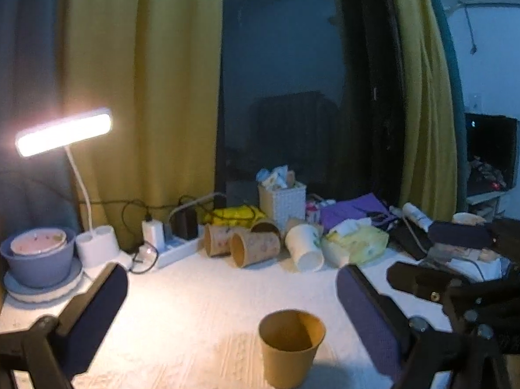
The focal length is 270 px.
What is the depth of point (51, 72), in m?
0.387
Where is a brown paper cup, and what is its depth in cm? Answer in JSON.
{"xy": [292, 336], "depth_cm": 28.0}
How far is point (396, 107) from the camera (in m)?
1.067
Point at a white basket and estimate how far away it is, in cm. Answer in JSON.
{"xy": [279, 204], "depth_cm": 67.2}
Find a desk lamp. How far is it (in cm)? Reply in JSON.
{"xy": [96, 245], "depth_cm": 49.6}
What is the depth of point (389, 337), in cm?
6.4
